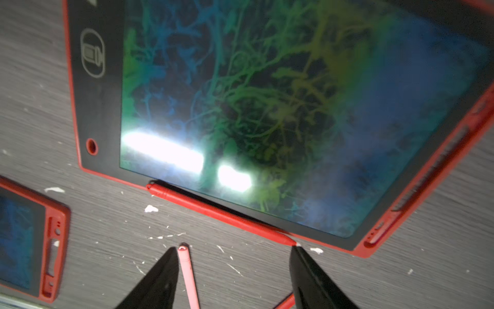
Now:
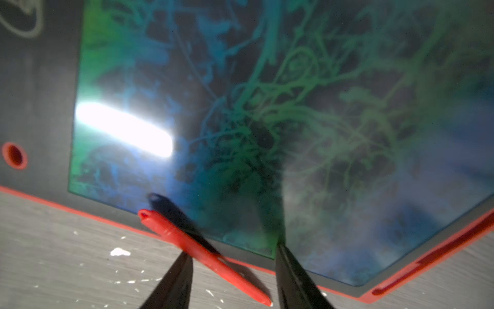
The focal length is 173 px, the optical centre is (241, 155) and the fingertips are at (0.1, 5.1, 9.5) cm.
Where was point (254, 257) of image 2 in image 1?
[247, 210]
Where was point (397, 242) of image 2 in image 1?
[366, 188]
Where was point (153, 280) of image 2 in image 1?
[176, 235]
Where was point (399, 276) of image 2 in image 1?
[385, 226]
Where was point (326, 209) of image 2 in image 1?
[292, 162]
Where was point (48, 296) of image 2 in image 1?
[104, 252]
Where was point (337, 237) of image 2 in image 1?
[310, 187]
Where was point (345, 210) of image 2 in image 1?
[307, 161]
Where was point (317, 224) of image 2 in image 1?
[289, 176]
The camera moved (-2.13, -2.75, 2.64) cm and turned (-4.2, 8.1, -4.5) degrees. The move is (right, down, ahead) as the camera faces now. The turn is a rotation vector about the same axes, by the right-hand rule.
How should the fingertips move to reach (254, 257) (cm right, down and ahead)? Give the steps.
Match in image 1: (247, 210)
Lens distortion: small
With the camera's turn undone = (247, 210) rotated by (4.2, -8.1, 4.5) degrees = (219, 196)
Shift in y = 196 - 257 = -61 px
Pixels from centre = 196 - 155 = 41 px
Depth = (focal length * move down - pixels from centre * move ahead) / shift = (173 * (-2.75) - 41 * 2.64) / (-61) = (-475.75 - 108.24) / (-61) = -583.99 / (-61) = 9.6 cm
Right of the camera: about 0.7 cm
Down from the camera: about 5.3 cm
From the fingertips = (right, down, depth) - fingertips = (0.7, 5.3, 9.6) - (0.1, 5.1, 9.5) = (0.6, 0.2, 0.1) cm
Between the fingers? yes
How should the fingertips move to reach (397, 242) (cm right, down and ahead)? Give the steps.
Match in image 1: (366, 188)
Lens distortion: small
With the camera's turn undone = (366, 188) rotated by (4.2, -8.1, 4.5) degrees = (329, 181)
Shift in x = 329 - 397 = -68 px
Pixels from centre = 329 - 241 = 88 px
Depth = (focal length * move right - pixels from centre * move ahead) / shift = (173 * (-2.13) - 88 * 2.64) / (-68) = (-368.49 - 232.32) / (-68) = -600.81 / (-68) = 8.8 cm
Right of the camera: about 8.0 cm
Down from the camera: about 4.1 cm
From the fingertips = (right, down, depth) - fingertips = (8.0, 4.1, 8.8) - (0.1, 5.1, 9.5) = (7.9, -1.0, -0.7) cm
Between the fingers? no
